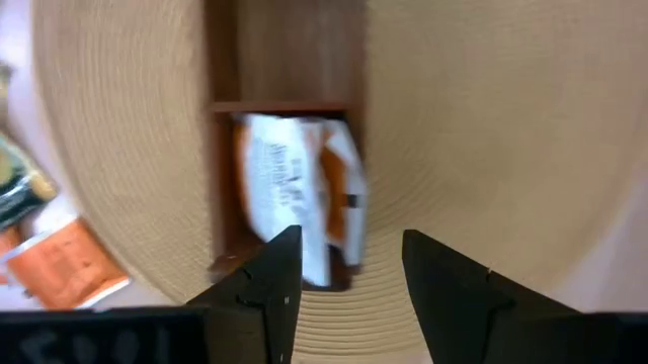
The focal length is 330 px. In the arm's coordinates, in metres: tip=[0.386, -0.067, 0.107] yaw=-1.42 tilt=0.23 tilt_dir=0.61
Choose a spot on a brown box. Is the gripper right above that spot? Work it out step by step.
Brown box: pixel (287, 56)
Going straight down, the gripper lands at: (358, 219)
Error right in the image ≈ -0.042 m
Error up in the image ≈ 0.081 m
Image right, in the arm's axes = (cos(yaw), sin(yaw)) = (cos(-1.42), sin(-1.42)) = (0.150, -0.989)
Image up, in the arm's axes = (-sin(yaw), cos(yaw)) = (0.989, 0.150)
Move = error right × image right + error up × image up = -0.042 × (0.150, -0.989) + 0.081 × (0.989, 0.150) = (0.074, 0.054) m
New position = tip + move = (0.386, -0.067) + (0.074, 0.054) = (0.460, -0.013) m
Distance to move = √(0.074² + 0.054²) = 0.092 m
Lined up (within 0.02 m)? 0.092 ≥ 0.02, so no
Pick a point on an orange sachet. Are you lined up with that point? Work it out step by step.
Orange sachet: pixel (294, 197)
Going straight down, the gripper lands at: (358, 219)
Error right in the image ≈ -0.025 m
Error up in the image ≈ 0.011 m
Image right, in the arm's axes = (cos(yaw), sin(yaw)) = (cos(-1.42), sin(-1.42)) = (0.150, -0.989)
Image up, in the arm's axes = (-sin(yaw), cos(yaw)) = (0.989, 0.150)
Move = error right × image right + error up × image up = -0.025 × (0.150, -0.989) + 0.011 × (0.989, 0.150) = (0.007, 0.026) m
New position = tip + move = (0.386, -0.067) + (0.007, 0.026) = (0.393, -0.041) m
Distance to move = √(0.007² + 0.026²) = 0.027 m
Lined up (within 0.02 m)? 0.027 ≥ 0.02, so no
